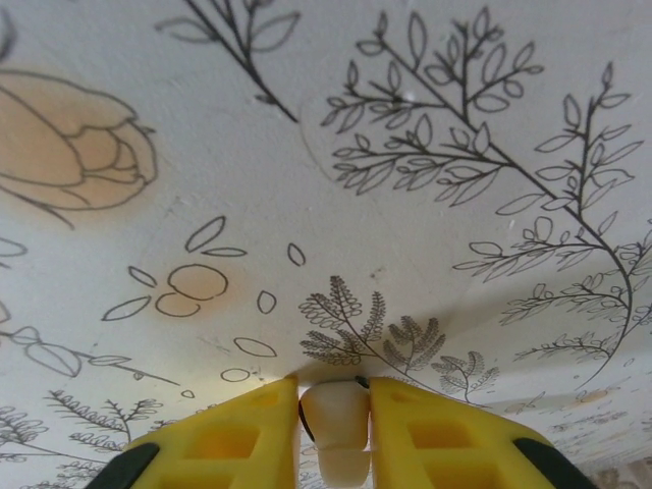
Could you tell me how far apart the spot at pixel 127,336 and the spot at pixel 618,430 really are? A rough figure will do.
30 cm
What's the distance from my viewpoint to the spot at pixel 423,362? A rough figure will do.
10 cm
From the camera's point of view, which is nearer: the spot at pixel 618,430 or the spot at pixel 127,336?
the spot at pixel 127,336
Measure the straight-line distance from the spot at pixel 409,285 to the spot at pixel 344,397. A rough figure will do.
3 cm
